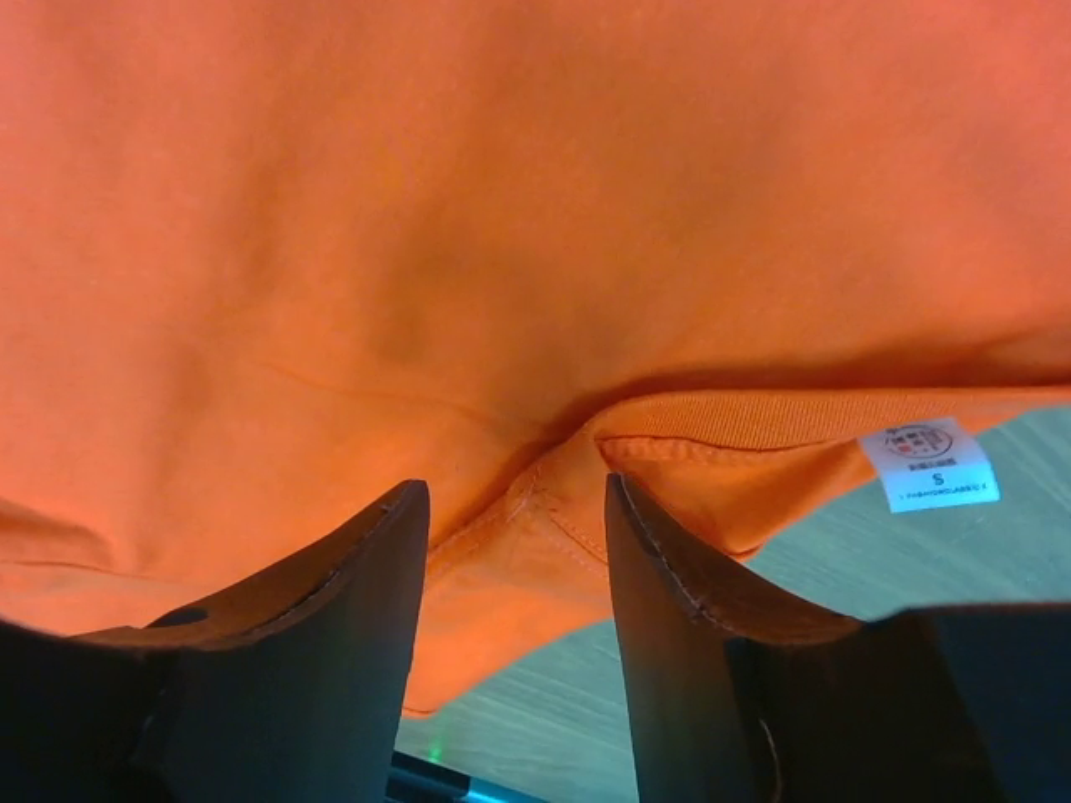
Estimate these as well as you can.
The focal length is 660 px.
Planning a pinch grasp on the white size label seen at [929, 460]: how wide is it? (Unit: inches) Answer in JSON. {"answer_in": 1.1}
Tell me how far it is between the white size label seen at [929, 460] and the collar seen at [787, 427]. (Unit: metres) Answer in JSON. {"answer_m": 0.040}
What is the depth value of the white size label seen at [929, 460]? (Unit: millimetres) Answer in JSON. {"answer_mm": 172}
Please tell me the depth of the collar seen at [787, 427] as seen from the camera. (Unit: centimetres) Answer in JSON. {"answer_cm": 16.8}
